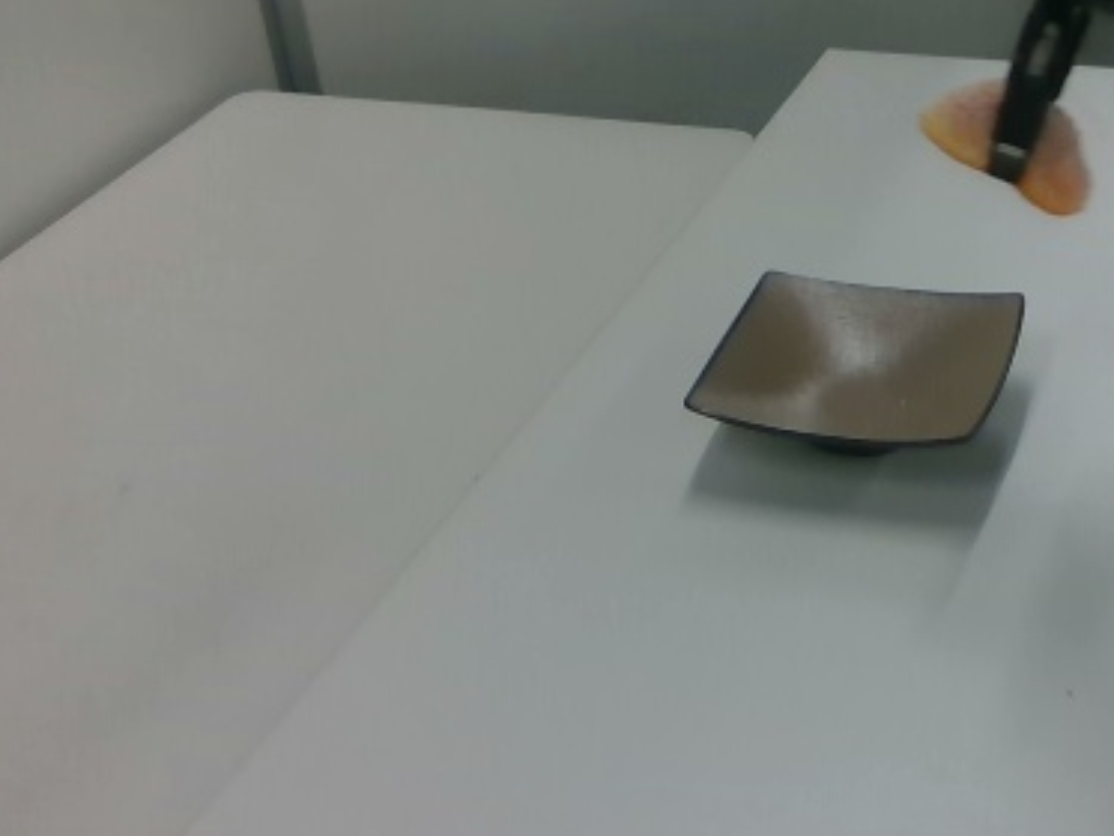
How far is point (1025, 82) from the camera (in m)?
1.034
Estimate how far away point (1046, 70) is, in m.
1.026
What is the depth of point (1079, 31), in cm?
105.3
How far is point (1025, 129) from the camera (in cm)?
107.3
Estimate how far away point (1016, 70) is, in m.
1.030
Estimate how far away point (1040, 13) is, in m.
1.034
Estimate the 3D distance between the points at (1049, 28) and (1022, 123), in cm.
5.9
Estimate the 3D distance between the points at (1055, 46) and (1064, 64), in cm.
2.8
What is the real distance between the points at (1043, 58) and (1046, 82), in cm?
1.5
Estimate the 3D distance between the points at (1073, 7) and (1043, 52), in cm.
2.9
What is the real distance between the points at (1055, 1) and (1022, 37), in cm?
4.0
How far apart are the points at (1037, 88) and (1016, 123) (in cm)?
4.1
